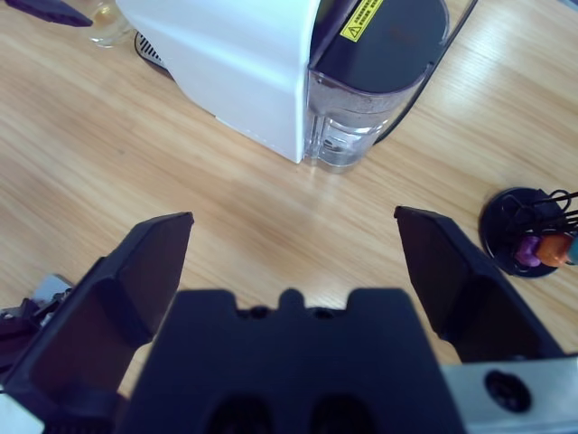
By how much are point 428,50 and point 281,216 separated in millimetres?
215

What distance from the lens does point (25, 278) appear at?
324mm

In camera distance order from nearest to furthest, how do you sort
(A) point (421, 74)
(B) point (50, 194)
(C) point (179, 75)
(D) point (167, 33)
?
(A) point (421, 74) → (D) point (167, 33) → (C) point (179, 75) → (B) point (50, 194)

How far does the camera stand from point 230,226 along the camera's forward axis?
1.085 feet

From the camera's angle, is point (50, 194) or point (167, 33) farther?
point (50, 194)

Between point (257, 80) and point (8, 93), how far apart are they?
411 millimetres

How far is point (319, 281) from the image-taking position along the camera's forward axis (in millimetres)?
321

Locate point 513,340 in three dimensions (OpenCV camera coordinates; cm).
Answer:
(5.4, 2.8, 6.6)

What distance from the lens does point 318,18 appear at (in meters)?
0.176

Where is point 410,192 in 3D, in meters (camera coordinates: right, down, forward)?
(0.143, -0.046, 0.334)

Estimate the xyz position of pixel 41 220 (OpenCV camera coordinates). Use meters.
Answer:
(-0.322, -0.011, 0.334)

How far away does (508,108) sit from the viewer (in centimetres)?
34.6

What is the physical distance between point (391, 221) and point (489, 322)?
266mm

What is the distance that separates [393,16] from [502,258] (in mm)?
285

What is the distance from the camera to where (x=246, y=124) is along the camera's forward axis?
30.9cm

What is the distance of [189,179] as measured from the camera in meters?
0.339

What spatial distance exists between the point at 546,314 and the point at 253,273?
0.355 m

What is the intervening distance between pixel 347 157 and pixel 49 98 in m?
0.412

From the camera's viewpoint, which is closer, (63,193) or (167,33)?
(167,33)

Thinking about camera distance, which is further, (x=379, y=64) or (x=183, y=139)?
(x=183, y=139)

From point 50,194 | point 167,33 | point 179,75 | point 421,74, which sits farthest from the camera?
point 50,194

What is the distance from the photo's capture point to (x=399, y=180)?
13.25 inches

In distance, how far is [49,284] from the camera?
0.312m
